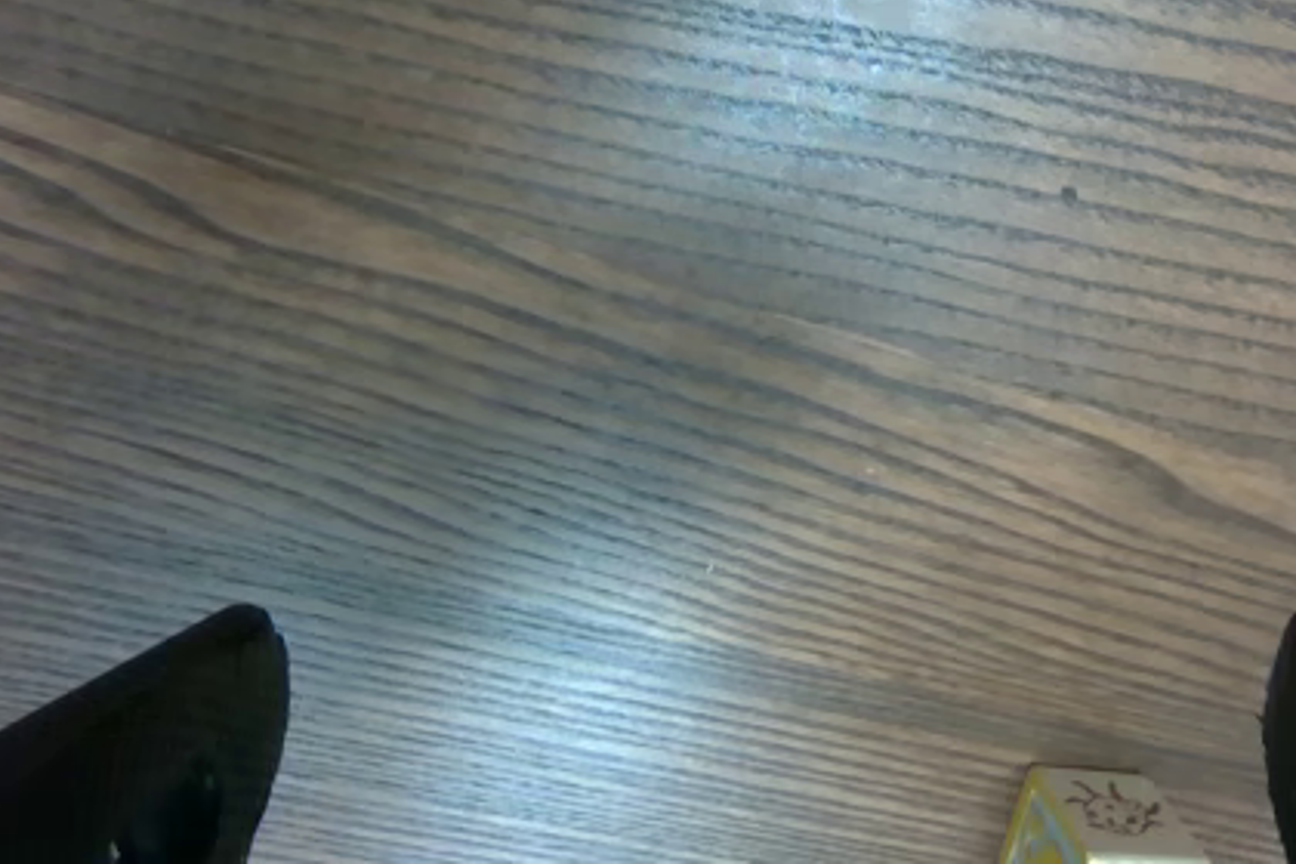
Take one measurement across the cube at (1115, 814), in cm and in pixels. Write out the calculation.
True size ≈ 3.5 cm
Edge pixels: (1013, 814), (1174, 814)
Size in pixels = 1174 - 1013 = 161 px
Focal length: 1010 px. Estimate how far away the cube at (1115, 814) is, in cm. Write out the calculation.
Distance from the camera = focal length * true size / size in pixels = 1010 * 3.5 / 161 = 22.0 cm
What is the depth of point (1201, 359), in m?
0.211
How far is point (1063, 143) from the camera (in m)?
0.193
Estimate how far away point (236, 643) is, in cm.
8.7
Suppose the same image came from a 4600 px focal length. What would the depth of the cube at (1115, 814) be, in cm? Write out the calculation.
Distance from the camera = focal length * true size / size in pixels = 4600 * 3.5 / 161 = 100.0 cm
